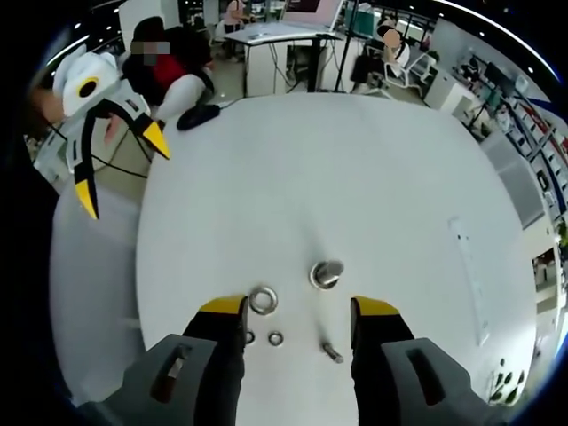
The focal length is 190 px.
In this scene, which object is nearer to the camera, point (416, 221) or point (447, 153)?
point (416, 221)

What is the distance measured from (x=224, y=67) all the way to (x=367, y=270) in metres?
3.473

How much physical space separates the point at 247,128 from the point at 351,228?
28.6 cm

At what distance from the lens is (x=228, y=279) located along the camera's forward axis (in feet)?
0.740

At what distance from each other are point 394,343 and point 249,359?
203 millimetres

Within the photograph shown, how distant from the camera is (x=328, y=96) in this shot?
0.443 metres

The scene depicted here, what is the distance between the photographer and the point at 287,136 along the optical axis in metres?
0.348

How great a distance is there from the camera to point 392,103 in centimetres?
47.4

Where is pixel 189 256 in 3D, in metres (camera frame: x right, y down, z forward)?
(-0.143, 0.056, 0.234)

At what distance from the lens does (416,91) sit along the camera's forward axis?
86.45 inches

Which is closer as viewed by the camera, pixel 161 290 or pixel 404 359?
pixel 404 359

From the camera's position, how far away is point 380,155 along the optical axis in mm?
343

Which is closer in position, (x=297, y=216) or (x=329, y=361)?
(x=329, y=361)

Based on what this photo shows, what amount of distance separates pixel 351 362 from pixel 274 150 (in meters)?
0.359

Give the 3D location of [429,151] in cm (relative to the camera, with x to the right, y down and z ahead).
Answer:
(36.7, -17.4, 37.7)

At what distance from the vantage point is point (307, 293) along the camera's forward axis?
223 mm

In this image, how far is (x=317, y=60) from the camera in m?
0.573
